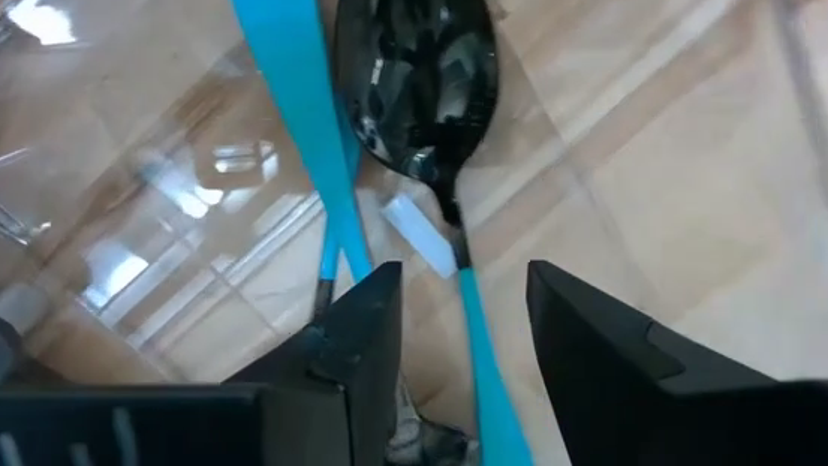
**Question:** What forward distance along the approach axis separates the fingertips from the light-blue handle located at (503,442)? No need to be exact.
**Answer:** 0.05 m.

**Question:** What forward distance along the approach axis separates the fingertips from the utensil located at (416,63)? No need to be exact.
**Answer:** 0.03 m.

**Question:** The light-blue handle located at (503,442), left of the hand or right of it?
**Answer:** Right.

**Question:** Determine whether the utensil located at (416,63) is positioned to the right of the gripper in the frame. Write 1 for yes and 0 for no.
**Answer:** 0

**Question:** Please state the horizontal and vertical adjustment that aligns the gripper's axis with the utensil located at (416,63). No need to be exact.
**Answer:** 0.01 m to the left / 0.05 m up.

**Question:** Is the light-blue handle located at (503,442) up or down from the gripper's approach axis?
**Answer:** Down.

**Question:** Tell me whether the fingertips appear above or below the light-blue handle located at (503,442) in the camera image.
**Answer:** Above.

